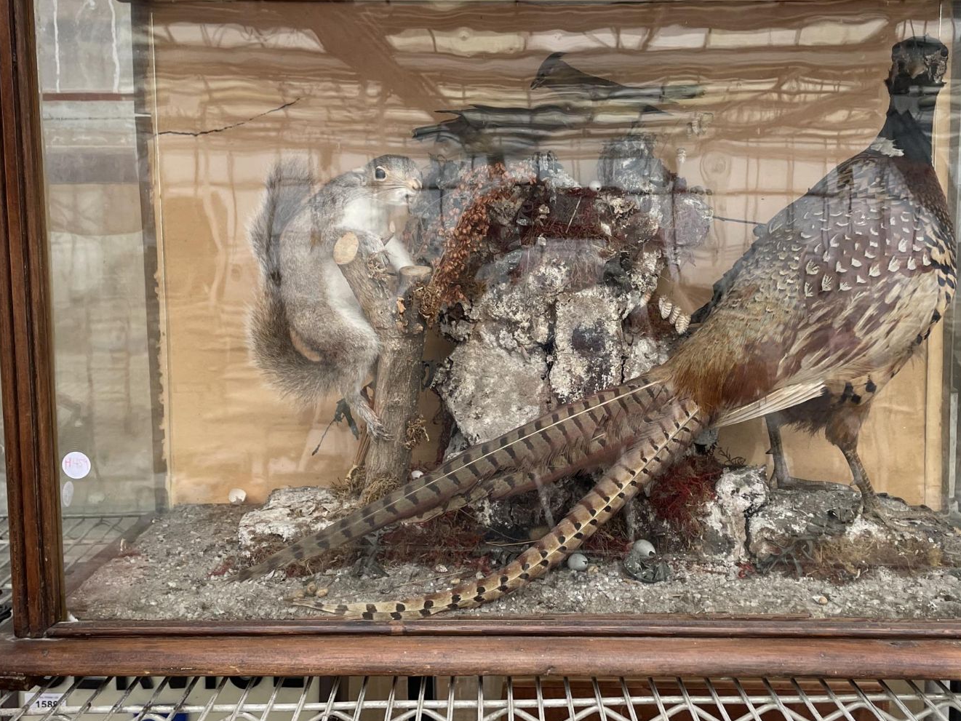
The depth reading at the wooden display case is 805 millimetres.
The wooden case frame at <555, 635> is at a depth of 715 millimetres.
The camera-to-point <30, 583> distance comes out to 712 millimetres.
